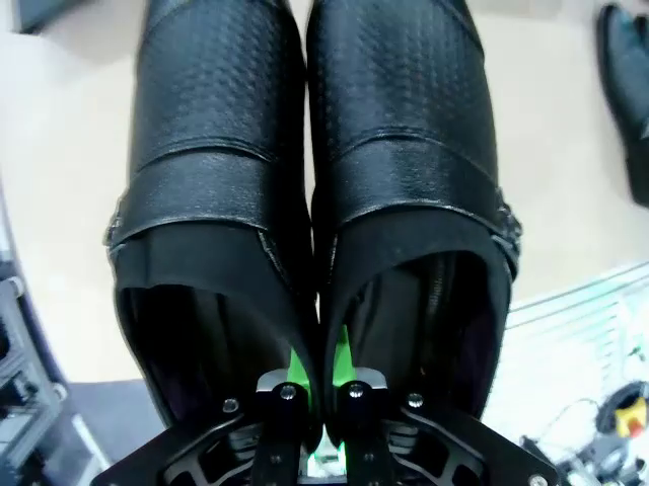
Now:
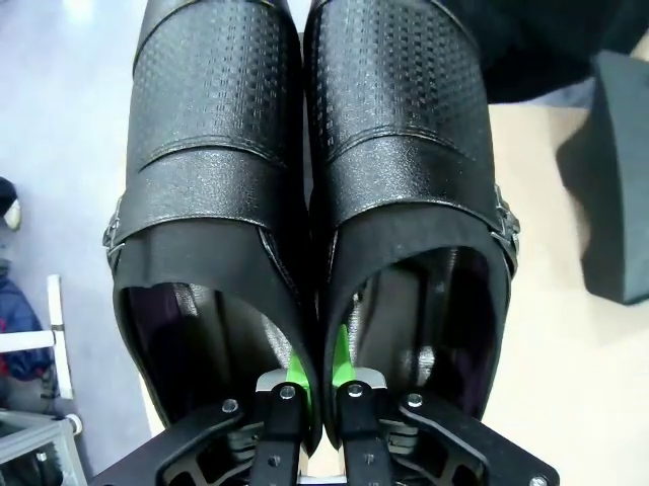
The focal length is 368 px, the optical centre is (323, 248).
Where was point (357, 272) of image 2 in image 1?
moved
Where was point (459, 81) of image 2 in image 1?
moved
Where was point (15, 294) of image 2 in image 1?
out of view
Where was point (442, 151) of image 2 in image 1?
moved
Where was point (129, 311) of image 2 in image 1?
on the gripper
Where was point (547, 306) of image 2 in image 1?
out of view
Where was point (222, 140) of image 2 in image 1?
moved
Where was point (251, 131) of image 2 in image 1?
moved
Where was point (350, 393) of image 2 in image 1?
on the gripper
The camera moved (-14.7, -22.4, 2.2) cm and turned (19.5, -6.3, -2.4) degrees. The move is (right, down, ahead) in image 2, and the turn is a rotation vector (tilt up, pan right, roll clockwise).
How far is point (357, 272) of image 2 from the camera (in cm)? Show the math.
In image 1: it moved, so can't triangulate
Estimated depth ~ 10.8 cm
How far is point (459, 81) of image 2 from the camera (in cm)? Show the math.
In image 1: it moved, so can't triangulate
Estimated depth ~ 12.3 cm
